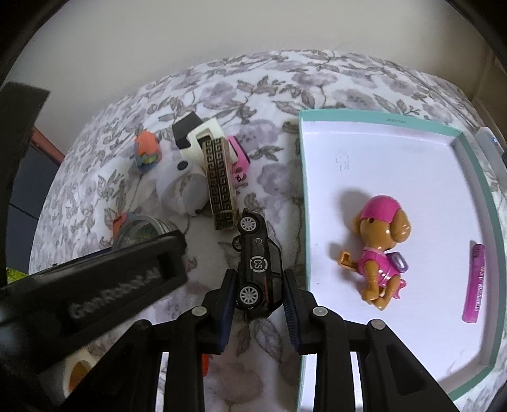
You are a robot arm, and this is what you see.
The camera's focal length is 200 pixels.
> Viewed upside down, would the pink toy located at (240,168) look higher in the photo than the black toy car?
No.
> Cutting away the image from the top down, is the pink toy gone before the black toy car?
Yes.
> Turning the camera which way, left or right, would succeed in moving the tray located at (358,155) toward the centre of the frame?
Right.
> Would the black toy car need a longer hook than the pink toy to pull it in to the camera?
No.
